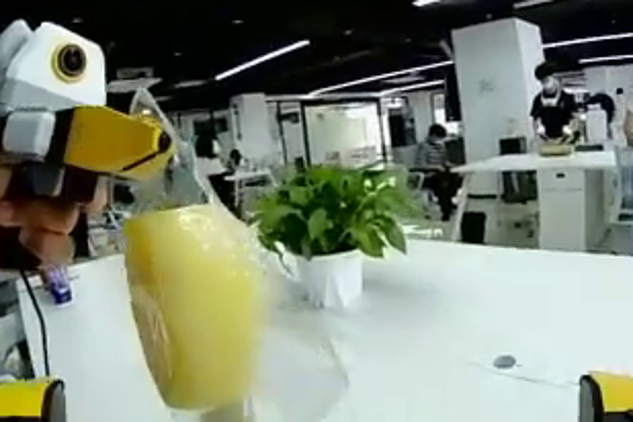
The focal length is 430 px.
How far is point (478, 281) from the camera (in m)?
0.962
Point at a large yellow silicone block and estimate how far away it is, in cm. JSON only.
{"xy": [193, 265], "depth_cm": 14.2}
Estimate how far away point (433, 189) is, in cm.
496.4
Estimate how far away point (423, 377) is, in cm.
60.5
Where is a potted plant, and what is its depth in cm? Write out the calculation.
Location: (330, 214)
Edge pixels: (298, 259), (395, 180)
Size in the image = sqrt((395 - 298)^2 + (259 - 180)^2) = 125 px
Physical size: about 27.3 cm
Depth = focal length * physical size / size in the image = 430 * 27.3 / 125 = 93.9 cm
